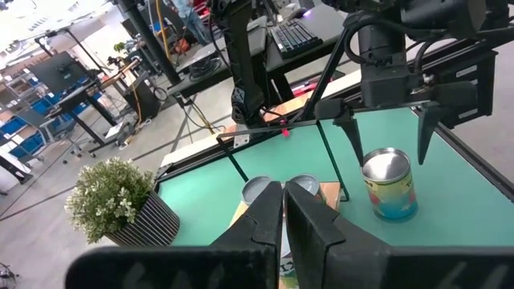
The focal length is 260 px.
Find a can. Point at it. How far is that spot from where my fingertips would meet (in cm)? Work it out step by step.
Where the fingertips would meet: pixel (283, 192), depth ≈ 11.0 cm
Can: pixel (386, 172), depth ≈ 36.1 cm
Forward = object depth - fingertip depth = 36.1 - 11.0 = 25.1 cm
Right of the fingertips ≈ 16.7 cm
Down from the fingertips ≈ 1.6 cm
Straight-line distance = sqrt(forward^2 + right^2 + down^2) = sqrt(25.1^2 + 16.7^2 + 1.6^2) = 30.2 cm
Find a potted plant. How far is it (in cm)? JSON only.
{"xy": [116, 209], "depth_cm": 49.9}
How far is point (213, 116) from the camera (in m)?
3.12
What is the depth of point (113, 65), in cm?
458.8
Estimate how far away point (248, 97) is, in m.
0.64
